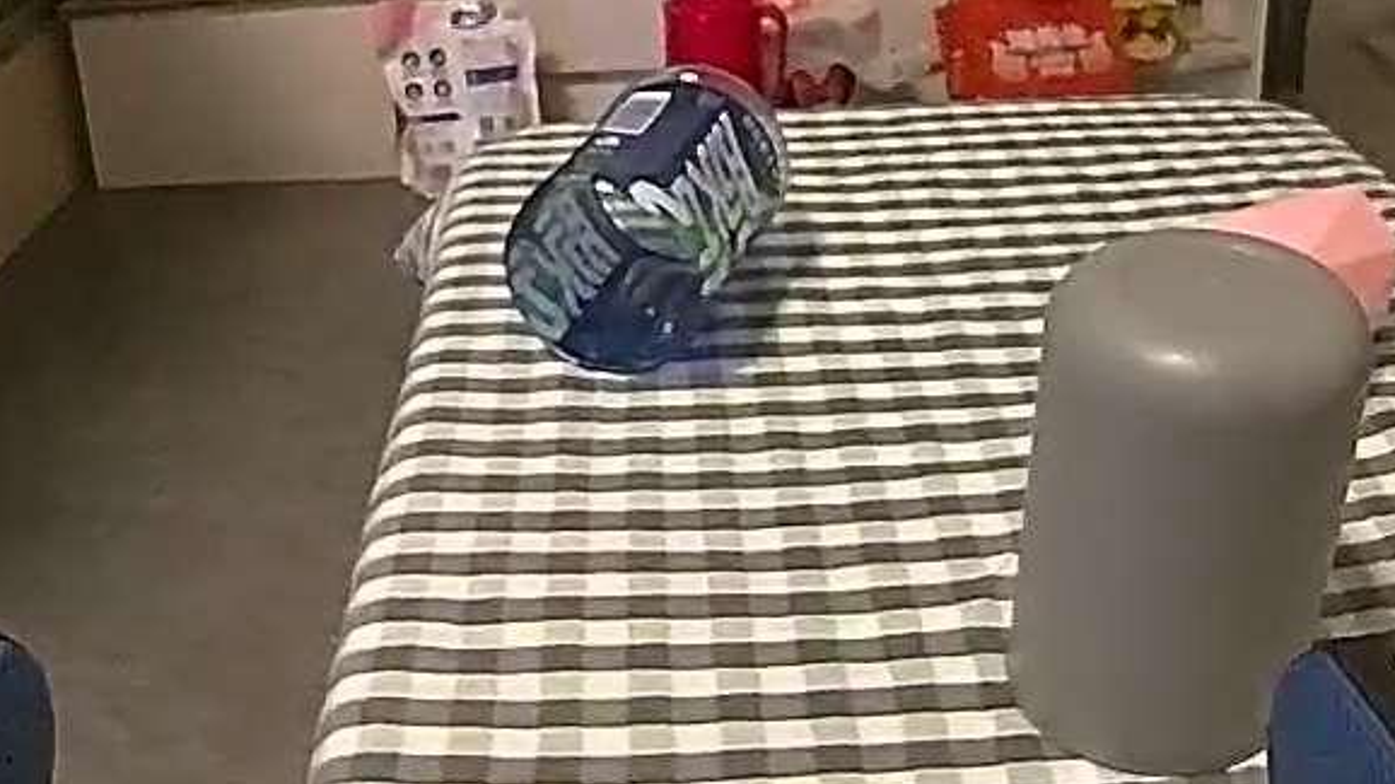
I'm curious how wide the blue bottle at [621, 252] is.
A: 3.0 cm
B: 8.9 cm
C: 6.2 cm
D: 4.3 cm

C

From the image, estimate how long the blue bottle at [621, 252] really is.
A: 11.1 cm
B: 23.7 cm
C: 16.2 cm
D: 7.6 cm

A

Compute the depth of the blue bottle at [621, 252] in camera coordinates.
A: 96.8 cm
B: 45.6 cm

B

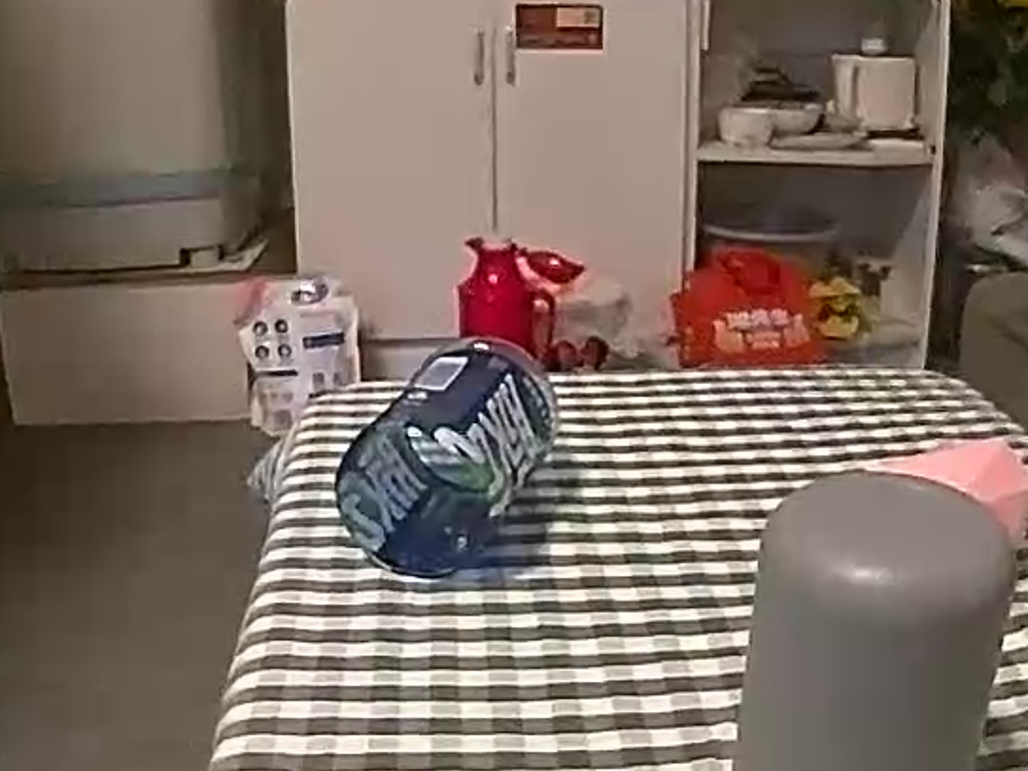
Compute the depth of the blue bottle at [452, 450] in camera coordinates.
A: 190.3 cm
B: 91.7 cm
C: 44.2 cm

C

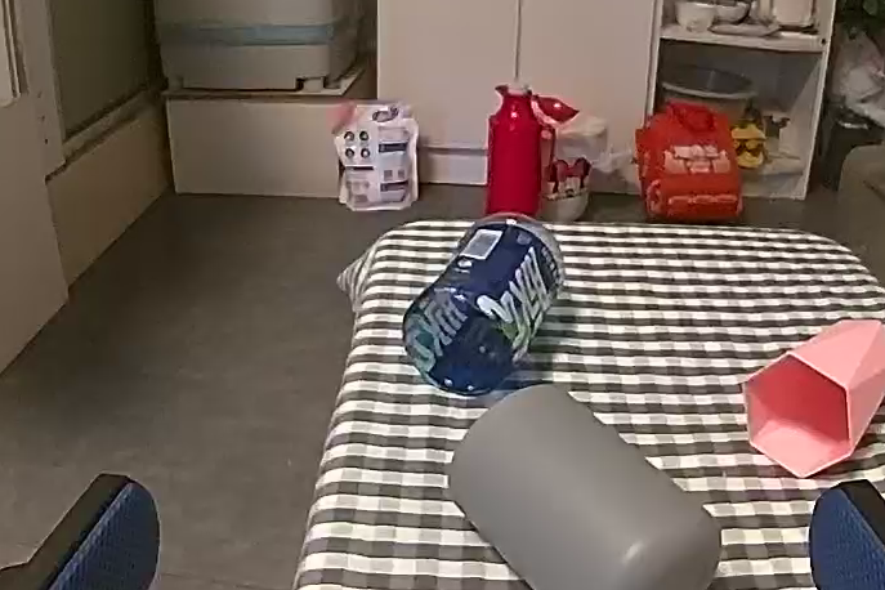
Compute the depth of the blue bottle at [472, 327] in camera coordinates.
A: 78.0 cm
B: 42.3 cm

B

